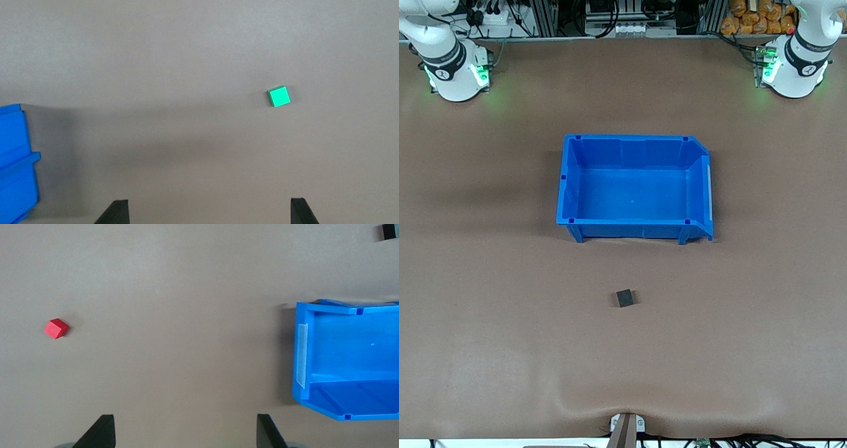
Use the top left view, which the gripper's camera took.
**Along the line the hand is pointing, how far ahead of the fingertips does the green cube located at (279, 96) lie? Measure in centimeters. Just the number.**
42.5

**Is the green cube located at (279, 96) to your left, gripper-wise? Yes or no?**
No

